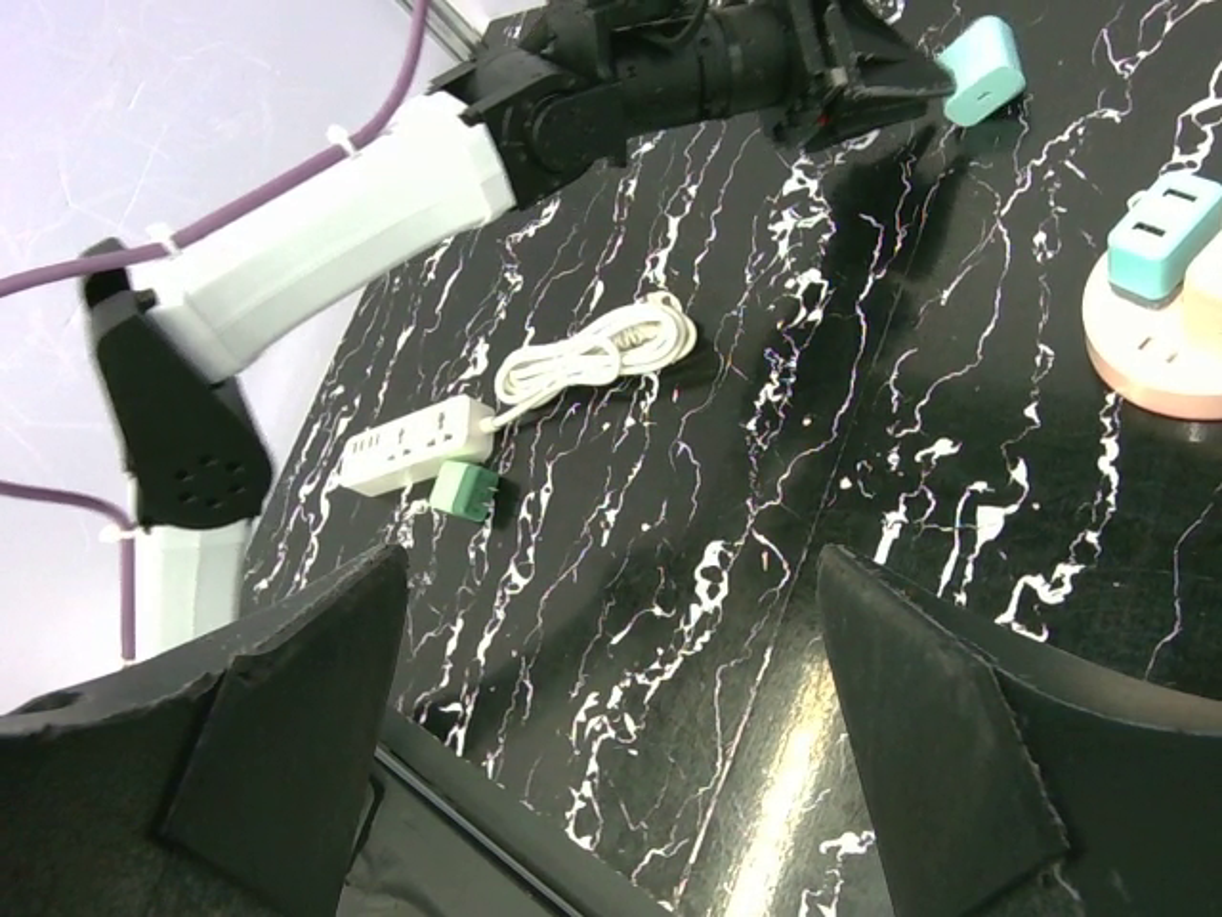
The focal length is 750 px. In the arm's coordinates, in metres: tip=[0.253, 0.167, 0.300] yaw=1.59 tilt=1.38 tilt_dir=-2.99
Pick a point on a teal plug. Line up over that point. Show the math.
Teal plug: pixel (464, 488)
Going straight down, the gripper lands at: (950, 725)
Gap right in the picture ~ -0.312 m
Gap up in the picture ~ 0.198 m
Picture right, in the arm's axes = (cos(yaw), sin(yaw)) = (cos(1.59), sin(1.59)) = (-0.019, 1.000)
Picture up, in the arm's axes = (-sin(yaw), cos(yaw)) = (-1.000, -0.019)
Move = gap right * picture right + gap up * picture up = -0.312 * (-0.019, 1.000) + 0.198 * (-1.000, -0.019) = (-0.192, -0.316) m
New position = tip + move = (0.253, 0.167) + (-0.192, -0.316) = (0.061, -0.149) m
Length of the move = sqrt((-0.192)**2 + (-0.316)**2) = 0.370 m
Lined up before the move (within 0.02 m)? 0.370 >= 0.02, so no
